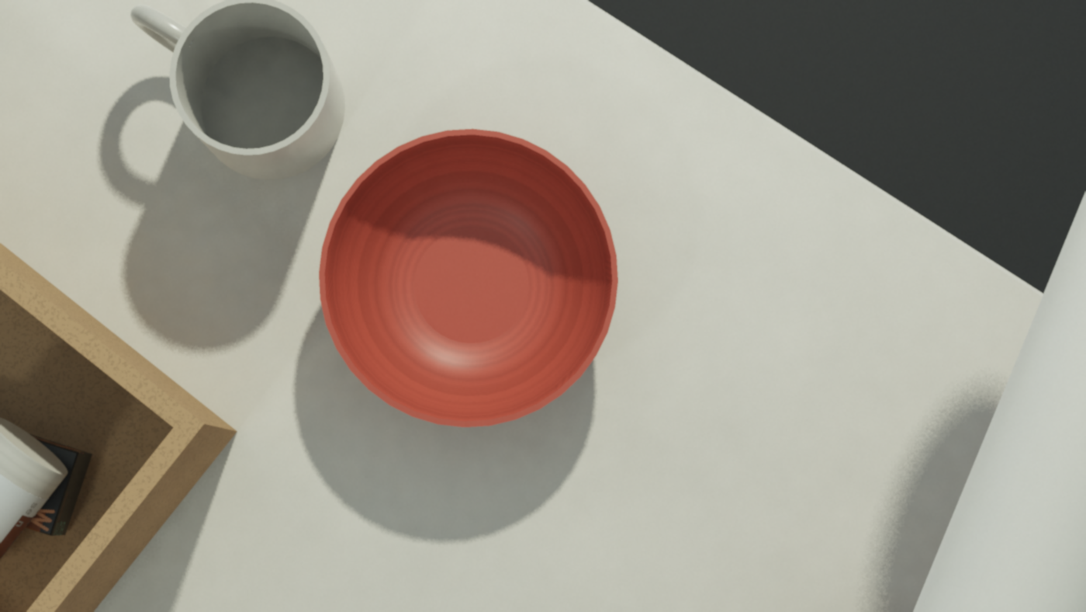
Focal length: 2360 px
Which is nearer to us in this shot, the spot at <368, 197> or the spot at <1014, 5>?
Answer: the spot at <368, 197>
Give me the range from the camera to the bowl at <468, 277>. A rough figure will do. Write numbers in words.
Answer: one hundred twenty-three centimetres
Nearer to camera: the spot at <963, 562>, or the spot at <58, 381>?
Answer: the spot at <963, 562>
The spot at <575, 367> — depth? A rough figure will do. Write numbers in words.
Answer: one hundred nineteen centimetres
What's the spatial distance between the bowl at <468, 277> and the spot at <359, 607>? A rough figure will do. Write numbers in words.
Answer: eighteen centimetres
